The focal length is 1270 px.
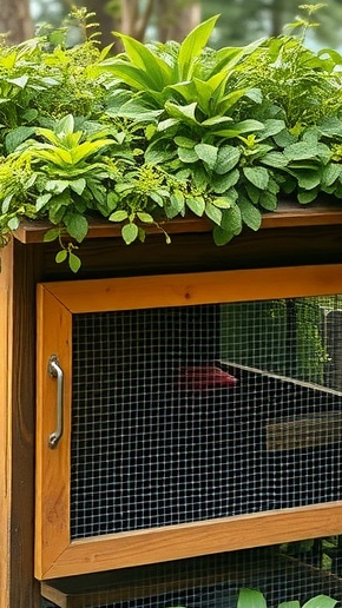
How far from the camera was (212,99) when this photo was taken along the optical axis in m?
3.31

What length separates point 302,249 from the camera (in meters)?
3.68

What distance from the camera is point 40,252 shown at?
10.5 ft

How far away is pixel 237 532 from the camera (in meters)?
3.58

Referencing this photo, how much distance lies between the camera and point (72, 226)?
2.96 m

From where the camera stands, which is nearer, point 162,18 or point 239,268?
point 239,268

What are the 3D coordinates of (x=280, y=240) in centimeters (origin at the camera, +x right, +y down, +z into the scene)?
(31, -18, 362)

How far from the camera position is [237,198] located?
3.26m

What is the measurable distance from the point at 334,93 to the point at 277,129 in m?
0.30

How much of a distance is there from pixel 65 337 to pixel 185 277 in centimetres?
38

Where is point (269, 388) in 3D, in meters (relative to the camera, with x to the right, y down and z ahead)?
(0.28, 0.24, 3.64)

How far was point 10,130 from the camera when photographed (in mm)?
3208

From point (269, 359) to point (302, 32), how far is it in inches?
36.8

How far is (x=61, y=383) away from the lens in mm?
3206

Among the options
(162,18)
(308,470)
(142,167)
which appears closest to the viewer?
(142,167)

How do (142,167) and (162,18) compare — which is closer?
(142,167)

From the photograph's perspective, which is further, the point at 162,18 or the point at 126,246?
the point at 162,18

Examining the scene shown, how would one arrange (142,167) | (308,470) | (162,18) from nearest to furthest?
1. (142,167)
2. (308,470)
3. (162,18)

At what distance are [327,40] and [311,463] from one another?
2426cm

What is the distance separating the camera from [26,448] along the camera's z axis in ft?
10.6

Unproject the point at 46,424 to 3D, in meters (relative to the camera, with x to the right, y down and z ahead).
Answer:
(-0.31, 0.30, 3.23)

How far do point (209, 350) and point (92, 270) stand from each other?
44 cm

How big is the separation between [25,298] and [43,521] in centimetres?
57
